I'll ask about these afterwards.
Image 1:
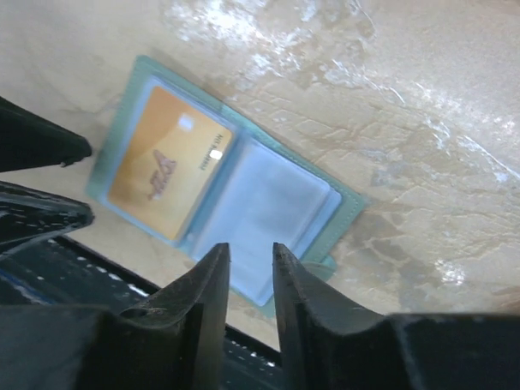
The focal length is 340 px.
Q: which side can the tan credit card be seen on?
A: Left.
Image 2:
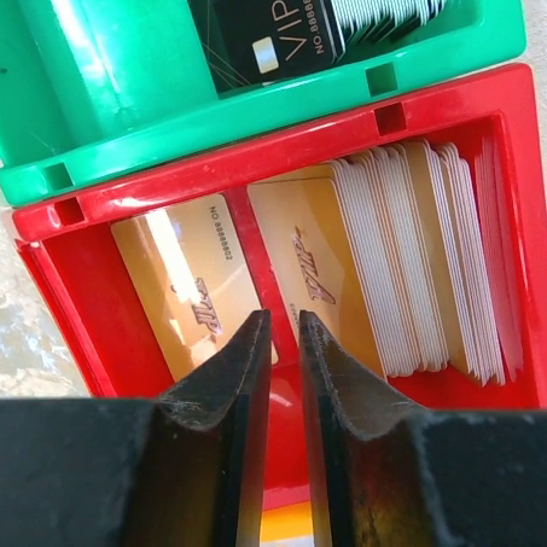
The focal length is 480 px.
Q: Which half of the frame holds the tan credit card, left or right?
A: Left.
